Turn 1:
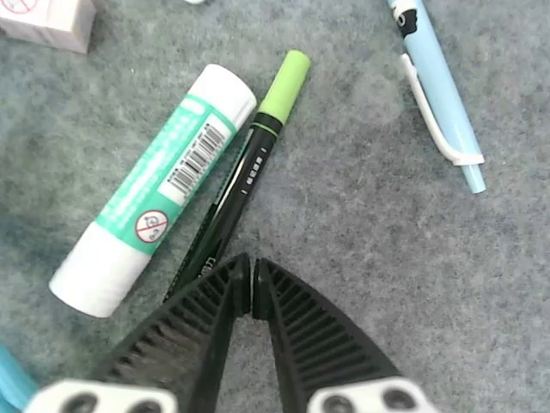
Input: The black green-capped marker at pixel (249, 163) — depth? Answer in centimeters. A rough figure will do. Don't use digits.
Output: thirteen centimetres
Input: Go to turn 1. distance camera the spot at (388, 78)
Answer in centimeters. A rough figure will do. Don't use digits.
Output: fifteen centimetres
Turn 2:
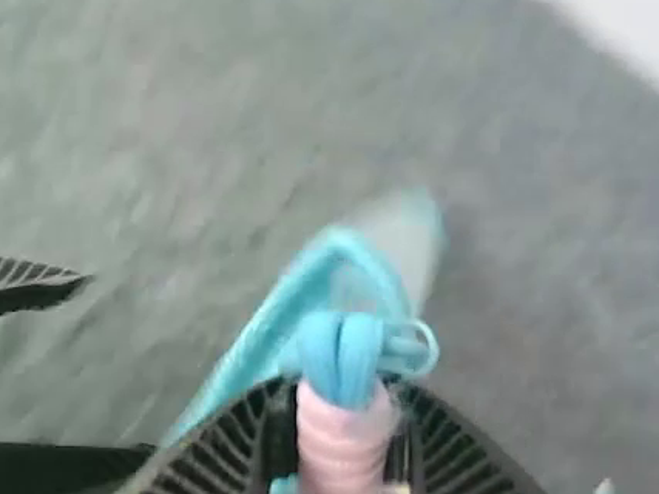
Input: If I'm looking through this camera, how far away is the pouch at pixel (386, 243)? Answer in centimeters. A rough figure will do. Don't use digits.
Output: thirty-seven centimetres
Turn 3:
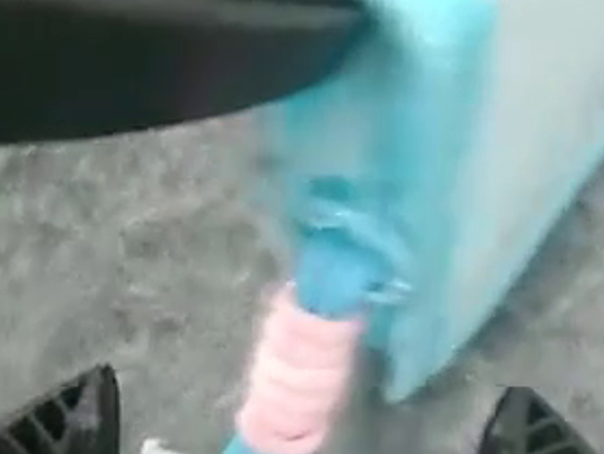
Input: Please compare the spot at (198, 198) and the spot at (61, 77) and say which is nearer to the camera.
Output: the spot at (61, 77)
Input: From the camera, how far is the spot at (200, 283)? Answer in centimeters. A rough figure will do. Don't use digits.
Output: twenty-one centimetres
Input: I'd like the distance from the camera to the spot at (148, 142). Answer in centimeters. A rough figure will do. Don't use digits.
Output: twenty-two centimetres
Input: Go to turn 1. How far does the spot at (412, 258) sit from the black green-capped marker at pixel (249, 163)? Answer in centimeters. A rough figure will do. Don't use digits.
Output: seven centimetres
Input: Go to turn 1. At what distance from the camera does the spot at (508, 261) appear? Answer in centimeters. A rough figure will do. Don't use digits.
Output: sixteen centimetres
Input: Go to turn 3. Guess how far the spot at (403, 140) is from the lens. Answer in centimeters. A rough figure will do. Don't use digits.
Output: fourteen centimetres
